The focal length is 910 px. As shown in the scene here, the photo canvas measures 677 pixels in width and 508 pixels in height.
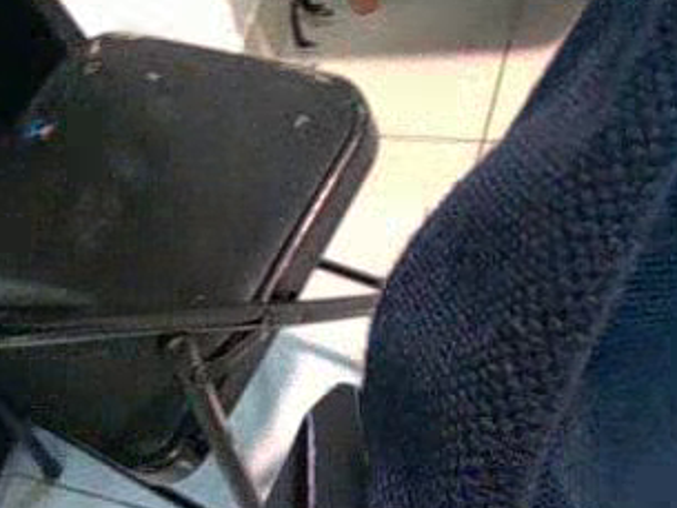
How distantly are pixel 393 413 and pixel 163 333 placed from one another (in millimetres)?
548

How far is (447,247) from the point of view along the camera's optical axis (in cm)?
7.3

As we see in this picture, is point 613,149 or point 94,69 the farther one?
point 94,69

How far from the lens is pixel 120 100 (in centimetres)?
85.3

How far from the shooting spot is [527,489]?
0.064 m

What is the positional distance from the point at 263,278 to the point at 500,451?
0.652 metres

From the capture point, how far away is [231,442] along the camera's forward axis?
26.75 inches

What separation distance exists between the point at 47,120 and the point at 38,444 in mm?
390

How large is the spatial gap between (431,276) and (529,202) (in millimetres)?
11

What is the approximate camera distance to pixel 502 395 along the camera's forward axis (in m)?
0.064

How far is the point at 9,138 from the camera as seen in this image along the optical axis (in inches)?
34.30

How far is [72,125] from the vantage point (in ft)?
2.800

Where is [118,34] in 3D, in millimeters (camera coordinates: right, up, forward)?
(-219, 218, 902)

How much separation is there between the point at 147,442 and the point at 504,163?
64.2cm

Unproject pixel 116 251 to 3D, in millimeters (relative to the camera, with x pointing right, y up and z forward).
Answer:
(-190, 2, 768)

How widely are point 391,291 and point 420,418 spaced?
0.045 ft

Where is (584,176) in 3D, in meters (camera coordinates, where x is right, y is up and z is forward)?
(0.017, 0.005, 0.064)

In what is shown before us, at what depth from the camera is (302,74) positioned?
81.0 centimetres

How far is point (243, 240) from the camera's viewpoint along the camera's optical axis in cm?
73.5
